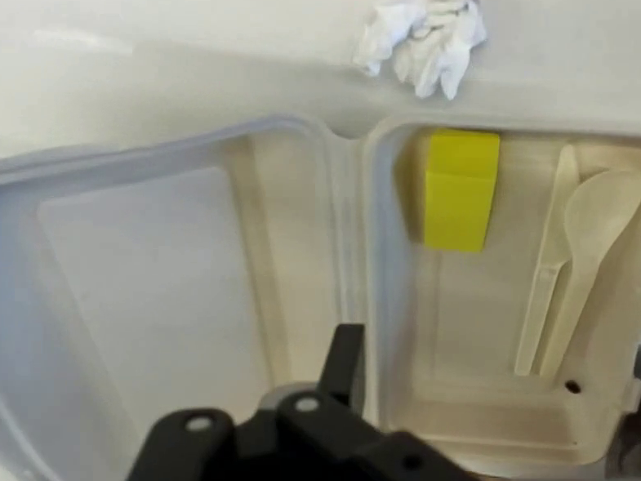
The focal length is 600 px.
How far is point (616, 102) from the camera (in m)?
0.255
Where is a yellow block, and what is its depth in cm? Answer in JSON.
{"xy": [460, 200], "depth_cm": 27.1}
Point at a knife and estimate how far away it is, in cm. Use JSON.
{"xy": [553, 253], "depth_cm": 29.6}
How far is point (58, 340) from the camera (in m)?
0.243
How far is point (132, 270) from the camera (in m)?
0.255
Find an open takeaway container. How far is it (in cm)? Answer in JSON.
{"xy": [463, 331], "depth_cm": 34.8}
